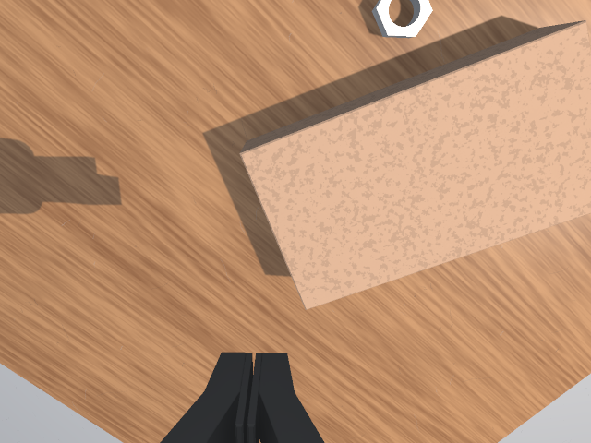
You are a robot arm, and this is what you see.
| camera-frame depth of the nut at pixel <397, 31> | 239 mm. |
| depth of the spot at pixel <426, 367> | 324 mm. |
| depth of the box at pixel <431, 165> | 232 mm. |
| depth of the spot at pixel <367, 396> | 331 mm. |
